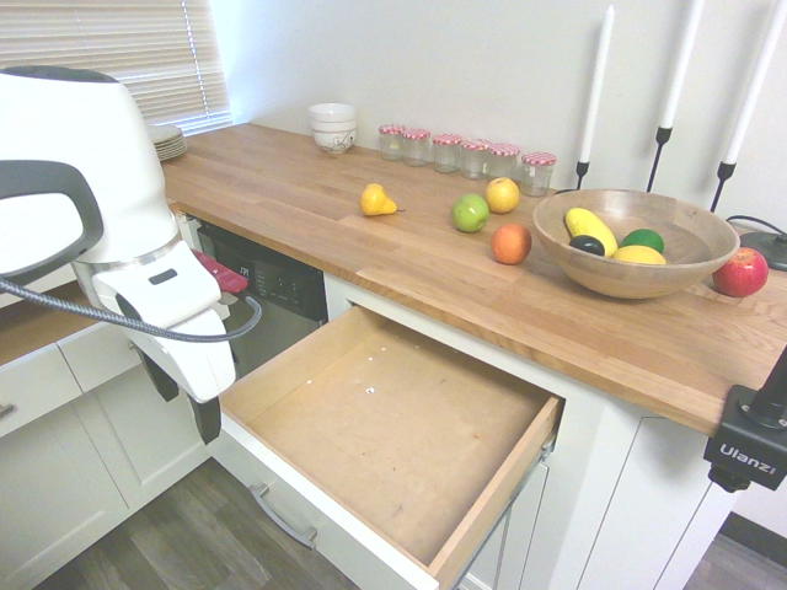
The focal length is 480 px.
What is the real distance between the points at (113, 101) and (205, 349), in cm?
19.5
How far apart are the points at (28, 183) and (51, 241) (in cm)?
3.8
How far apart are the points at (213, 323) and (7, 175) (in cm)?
16.7
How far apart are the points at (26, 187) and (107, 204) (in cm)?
5.8
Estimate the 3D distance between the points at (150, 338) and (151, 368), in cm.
10.5
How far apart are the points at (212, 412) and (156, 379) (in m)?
0.095
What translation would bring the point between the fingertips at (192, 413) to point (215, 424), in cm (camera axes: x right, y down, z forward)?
3.9, 0.3, -3.5
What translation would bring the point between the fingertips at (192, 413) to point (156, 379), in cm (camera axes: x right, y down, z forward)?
-3.8, -3.9, -0.3
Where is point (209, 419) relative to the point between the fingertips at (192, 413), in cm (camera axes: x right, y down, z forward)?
3.7, -0.5, -4.7
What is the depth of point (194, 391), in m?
0.402
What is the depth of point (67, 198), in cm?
31.6
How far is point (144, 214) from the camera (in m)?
0.376
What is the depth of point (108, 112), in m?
0.333
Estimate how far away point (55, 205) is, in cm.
31.0
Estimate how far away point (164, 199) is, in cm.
39.9
